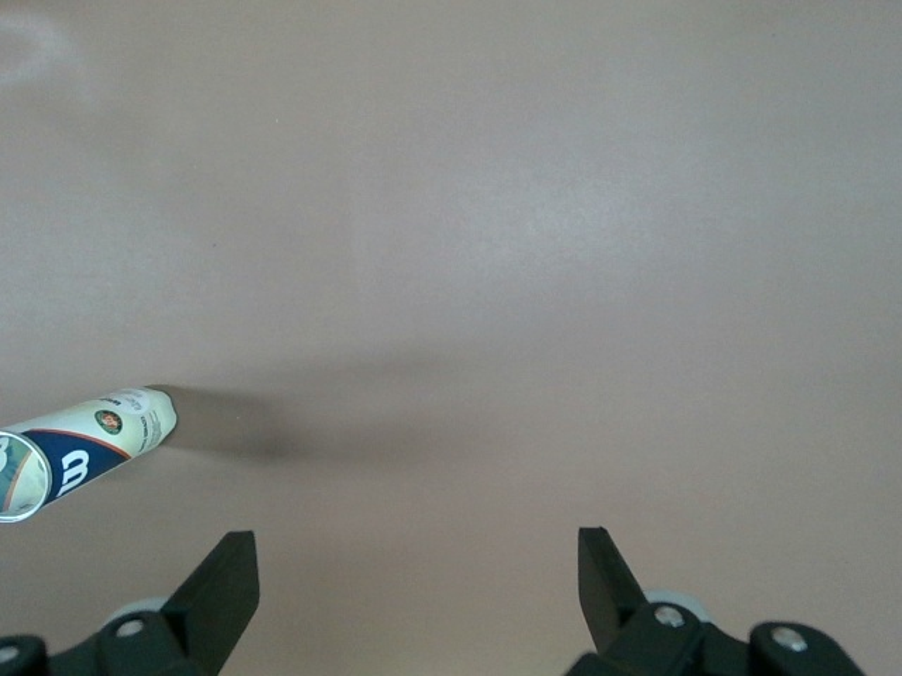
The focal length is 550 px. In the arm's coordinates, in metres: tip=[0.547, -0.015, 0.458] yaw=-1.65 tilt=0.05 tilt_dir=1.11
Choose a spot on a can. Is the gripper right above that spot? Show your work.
Can: at (51, 454)
Spot straight below the gripper: (459, 353)
Offset right in the picture ~ -0.331 m
Offset up in the picture ~ -0.058 m
Picture right, in the arm's axes = (cos(yaw), sin(yaw)) = (cos(-1.65), sin(-1.65)) = (-0.079, -0.997)
Picture up, in the arm's axes = (-sin(yaw), cos(yaw)) = (0.997, -0.079)
Move = offset right * picture right + offset up * picture up = -0.331 * (-0.079, -0.997) + (-0.058) * (0.997, -0.079) = (-0.032, 0.335) m
Target = tip + move = (0.547, -0.015) + (-0.032, 0.335) = (0.515, 0.320) m
Length of the move = sqrt((-0.032)**2 + 0.335**2) = 0.337 m
Lined up (within 0.02 m)? 0.337 >= 0.02, so no
